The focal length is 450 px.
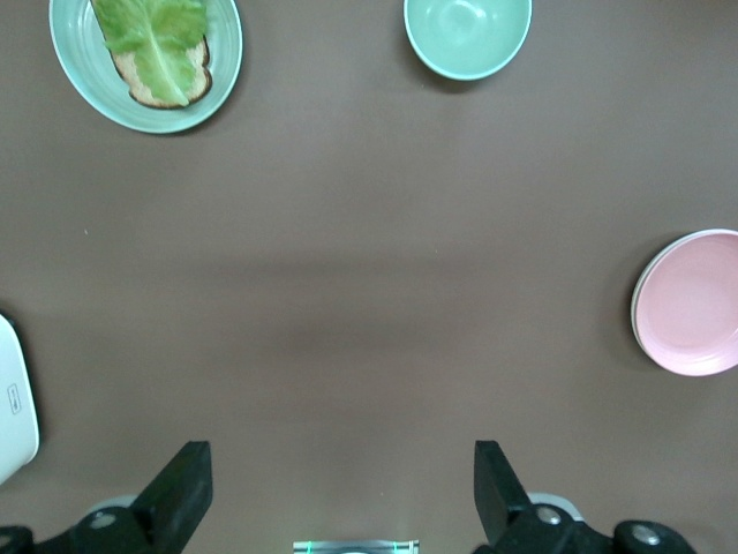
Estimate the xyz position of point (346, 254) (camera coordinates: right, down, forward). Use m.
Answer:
(-0.033, -0.035, 0.571)

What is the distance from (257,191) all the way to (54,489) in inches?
20.85

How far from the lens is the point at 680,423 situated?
664mm

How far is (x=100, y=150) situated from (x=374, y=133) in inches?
12.78

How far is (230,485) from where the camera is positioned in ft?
2.141

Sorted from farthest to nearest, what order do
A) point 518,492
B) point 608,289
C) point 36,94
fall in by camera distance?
point 608,289 > point 36,94 > point 518,492

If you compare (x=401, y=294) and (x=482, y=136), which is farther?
(x=401, y=294)

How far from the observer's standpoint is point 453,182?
55.5 cm

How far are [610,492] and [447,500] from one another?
256mm

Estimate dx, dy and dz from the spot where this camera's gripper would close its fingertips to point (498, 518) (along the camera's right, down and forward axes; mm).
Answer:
(44, 2, -45)

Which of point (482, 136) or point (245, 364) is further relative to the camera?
point (245, 364)

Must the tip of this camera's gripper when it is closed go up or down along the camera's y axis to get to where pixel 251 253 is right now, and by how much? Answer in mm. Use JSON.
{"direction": "up", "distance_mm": 98}

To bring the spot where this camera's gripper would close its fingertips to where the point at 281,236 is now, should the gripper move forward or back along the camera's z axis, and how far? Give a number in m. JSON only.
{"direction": "forward", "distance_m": 0.396}

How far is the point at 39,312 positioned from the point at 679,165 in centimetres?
84.2

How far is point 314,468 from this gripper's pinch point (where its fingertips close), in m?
0.536

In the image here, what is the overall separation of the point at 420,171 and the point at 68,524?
0.719 metres

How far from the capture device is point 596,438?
66.3 cm

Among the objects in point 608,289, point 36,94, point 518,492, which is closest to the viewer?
point 518,492

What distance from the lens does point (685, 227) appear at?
0.585 meters

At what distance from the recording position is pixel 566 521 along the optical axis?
0.102 meters

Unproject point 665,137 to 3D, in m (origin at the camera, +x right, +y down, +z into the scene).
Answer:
(0.367, -0.180, 0.554)

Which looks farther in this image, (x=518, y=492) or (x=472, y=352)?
(x=472, y=352)

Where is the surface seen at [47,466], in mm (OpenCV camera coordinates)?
(-463, 263, 631)

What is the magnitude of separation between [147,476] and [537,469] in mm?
578

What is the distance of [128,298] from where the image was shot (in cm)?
57.2

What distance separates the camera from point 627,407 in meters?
0.652

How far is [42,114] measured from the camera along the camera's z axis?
0.511 m
